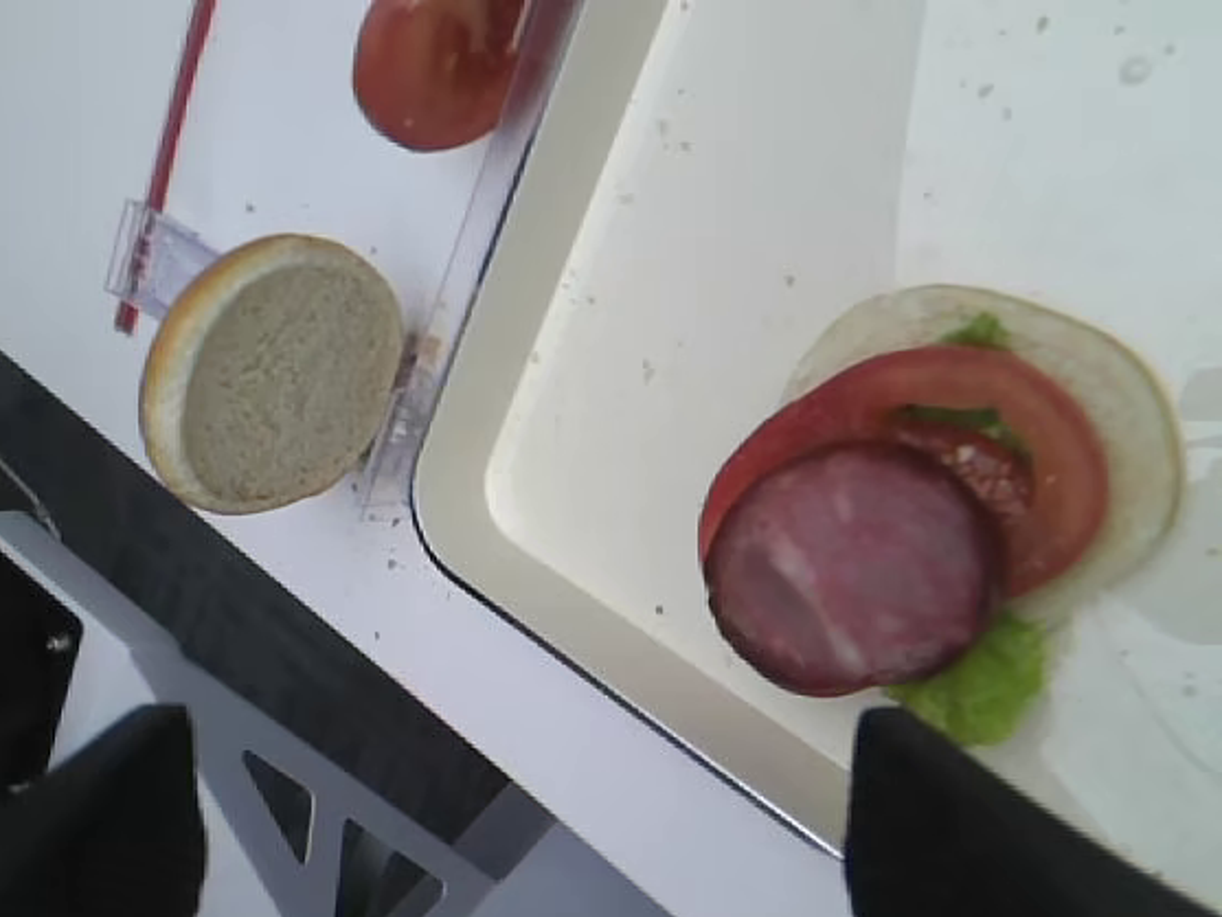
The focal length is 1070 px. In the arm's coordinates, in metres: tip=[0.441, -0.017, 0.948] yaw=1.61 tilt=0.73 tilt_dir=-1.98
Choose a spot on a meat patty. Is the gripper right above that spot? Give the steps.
Meat patty: pixel (850, 567)
Going straight down, the gripper lands at: (915, 616)
Offset right in the image ≈ -0.013 m
Offset up in the image ≈ 0.009 m
Image right, in the arm's axes = (cos(yaw), sin(yaw)) = (cos(1.61), sin(1.61)) = (-0.039, 0.999)
Image up, in the arm's axes = (-sin(yaw), cos(yaw)) = (-0.999, -0.039)
Move = offset right × image right + offset up × image up = -0.013 × (-0.039, 0.999) + 0.009 × (-0.999, -0.039) = (-0.008, -0.013) m
Target = tip + move = (0.441, -0.017) + (-0.008, -0.013) = (0.433, -0.030) m
Distance to move = √((-0.008)² + (-0.013)²) = 0.015 m
Lined up (within 0.02 m)? 0.015 < 0.02, so yes
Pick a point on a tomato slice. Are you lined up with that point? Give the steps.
Tomato slice: pixel (1014, 450)
Going straight down, the gripper lands at: (915, 616)
Offset right in the image ≈ 0.013 m
Offset up in the image ≈ 0.034 m
Image right, in the arm's axes = (cos(yaw), sin(yaw)) = (cos(1.61), sin(1.61)) = (-0.039, 0.999)
Image up, in the arm's axes = (-sin(yaw), cos(yaw)) = (-0.999, -0.039)
Move = offset right × image right + offset up × image up = 0.013 × (-0.039, 0.999) + 0.034 × (-0.999, -0.039) = (-0.034, 0.012) m
Target = tip + move = (0.441, -0.017) + (-0.034, 0.012) = (0.407, -0.005) m
Distance to move = √((-0.034)² + 0.012²) = 0.036 m
Lined up (within 0.02 m)? 0.036 ≥ 0.02, so no
